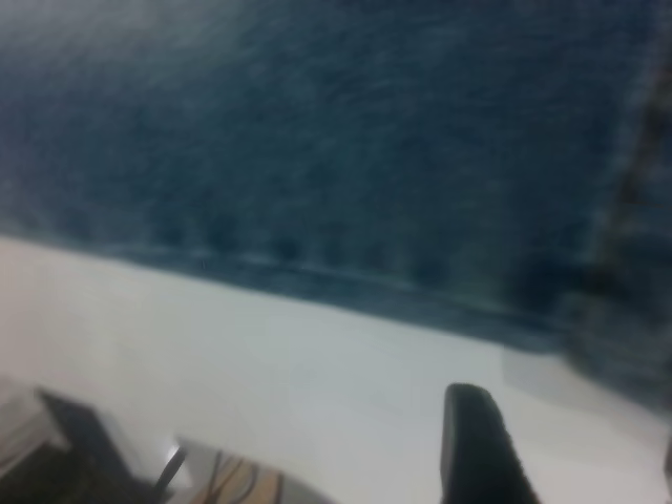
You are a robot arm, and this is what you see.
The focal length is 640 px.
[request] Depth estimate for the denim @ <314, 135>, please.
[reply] roughly 0.126 metres
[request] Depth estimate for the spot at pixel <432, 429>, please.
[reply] roughly 0.158 metres
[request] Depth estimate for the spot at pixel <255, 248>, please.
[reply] roughly 0.150 metres
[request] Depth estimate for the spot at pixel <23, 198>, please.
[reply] roughly 0.182 metres
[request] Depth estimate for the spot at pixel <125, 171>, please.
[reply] roughly 0.156 metres
